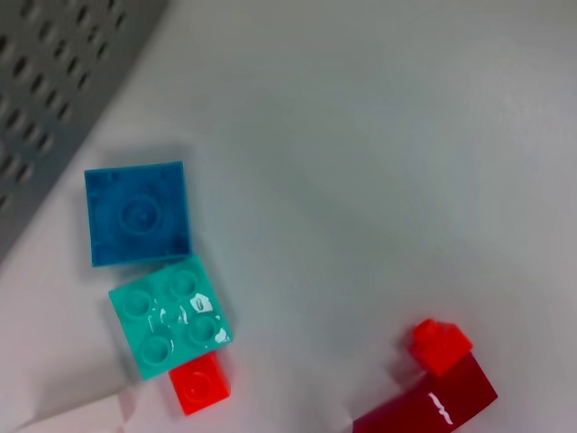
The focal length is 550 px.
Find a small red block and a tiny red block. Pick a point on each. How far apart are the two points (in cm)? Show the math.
Small red block: pixel (440, 345), depth: about 18.4 cm
Tiny red block: pixel (199, 382), depth: about 17.7 cm
Difference across the image: about 8.0 cm
Depth difference = 18.4 - 17.7 = 0.7 cm
Distance = sqrt(difference across the image^2 + depth difference^2) = sqrt(8.0^2 + 0.7^2) = 8.0 cm
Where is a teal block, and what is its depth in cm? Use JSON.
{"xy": [169, 315], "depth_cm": 17.8}
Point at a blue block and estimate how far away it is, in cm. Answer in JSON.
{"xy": [138, 213], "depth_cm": 18.2}
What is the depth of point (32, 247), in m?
0.186
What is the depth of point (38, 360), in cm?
18.3
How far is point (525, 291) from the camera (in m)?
0.198
